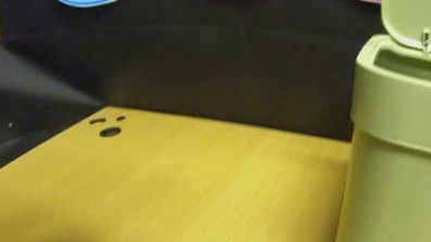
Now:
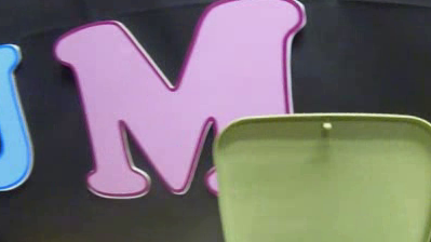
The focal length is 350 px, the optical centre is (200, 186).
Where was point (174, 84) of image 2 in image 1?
out of view
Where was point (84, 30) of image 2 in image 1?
out of view
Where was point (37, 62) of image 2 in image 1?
out of view
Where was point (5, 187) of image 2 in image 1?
out of view
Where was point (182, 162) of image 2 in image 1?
out of view
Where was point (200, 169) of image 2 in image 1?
out of view
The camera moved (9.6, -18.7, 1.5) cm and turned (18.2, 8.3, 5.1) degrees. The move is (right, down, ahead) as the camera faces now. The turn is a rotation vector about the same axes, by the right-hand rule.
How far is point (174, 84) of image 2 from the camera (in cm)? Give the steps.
Match in image 1: out of view, so can't triangulate
Estimated depth ≈ 43.4 cm
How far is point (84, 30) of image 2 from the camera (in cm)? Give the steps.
Match in image 1: out of view, so can't triangulate
Estimated depth ≈ 42.8 cm
